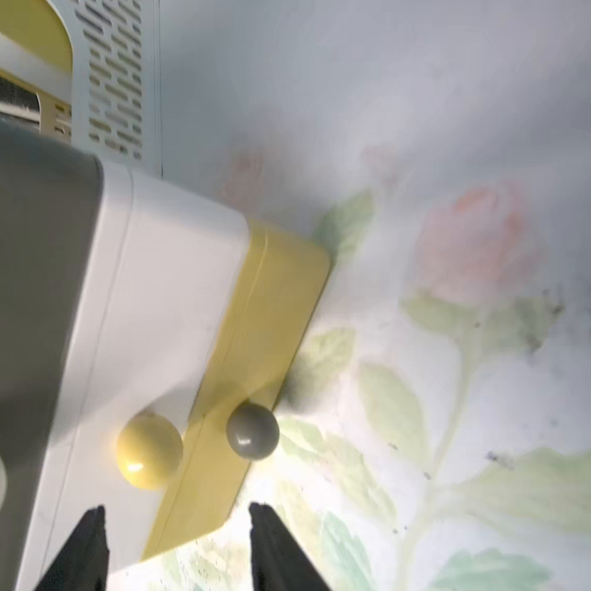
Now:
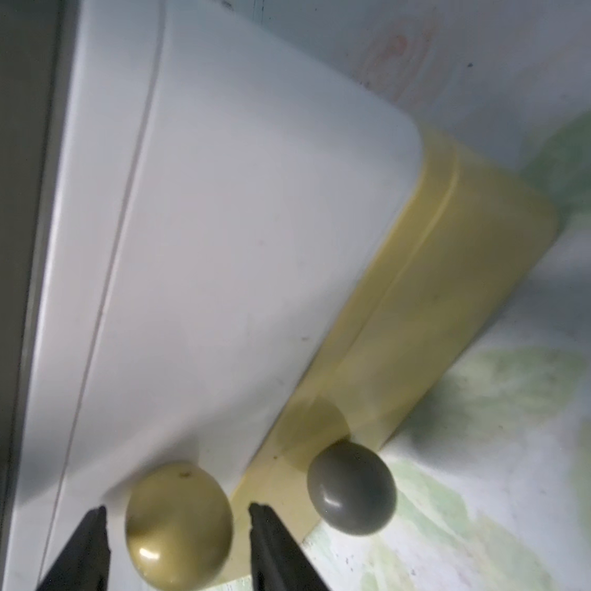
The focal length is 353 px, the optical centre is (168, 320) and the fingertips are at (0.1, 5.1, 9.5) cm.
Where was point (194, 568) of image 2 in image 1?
[164, 469]
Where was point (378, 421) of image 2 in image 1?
[264, 388]
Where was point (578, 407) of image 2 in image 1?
[356, 356]
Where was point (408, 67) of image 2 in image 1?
[253, 176]
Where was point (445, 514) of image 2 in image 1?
[311, 442]
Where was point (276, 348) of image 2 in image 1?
[197, 336]
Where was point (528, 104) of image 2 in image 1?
[310, 199]
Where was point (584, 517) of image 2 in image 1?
[369, 415]
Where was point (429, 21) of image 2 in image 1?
[260, 150]
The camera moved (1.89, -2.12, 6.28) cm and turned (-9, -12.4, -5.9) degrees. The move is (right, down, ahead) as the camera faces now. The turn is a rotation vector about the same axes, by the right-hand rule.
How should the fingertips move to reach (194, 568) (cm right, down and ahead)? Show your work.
Same point in image 1: (164, 469)
Lens distortion: small
Without the rotation = (164, 469) rotated by (9, 12.4, 5.9) degrees = (227, 412)
Parallax in y = 412 − 568 = -156 px
Pixels from centre = 412 − 320 = 92 px
Depth = (focal length × move down − pixels from centre × move ahead) ÷ parallax = (353 × (-2.12) − 92 × 6.28) ÷ (-156) = (-748.36 − 577.76) ÷ (-156) = -1326.12 ÷ (-156) = 8.5 cm
Right of the camera ≈ 0.6 cm
Down from the camera ≈ 5.6 cm
Offset = (right, down, depth) − fingertips = (0.6, 5.6, 8.5) − (0.1, 5.1, 9.5) = (0.5, 0.5, -1.0) cm
Would the fingertips close on that exact spot? yes
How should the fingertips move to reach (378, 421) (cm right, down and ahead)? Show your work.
Same point in image 1: (264, 388)
Lens distortion: small
Without the rotation = (264, 388) rotated by (9, 12.4, 5.9) degrees = (344, 349)
Parallax in y = 349 − 421 = -72 px
Pixels from centre = 349 − 320 = 29 px
Depth = (focal length × move down − pixels from centre × move ahead) ÷ parallax = (353 × (-2.12) − 29 × 6.28) ÷ (-72) = (-748.36 − 182.12) ÷ (-72) = -930.48 ÷ (-72) = 12.9 cm
Right of the camera ≈ 7.7 cm
Down from the camera ≈ 3.4 cm
Offset = (right, down, depth) − fingertips = (7.7, 3.4, 12.9) − (0.1, 5.1, 9.5) = (7.6, -1.7, 3.4) cm
Would the fingertips close on that exact spot? no
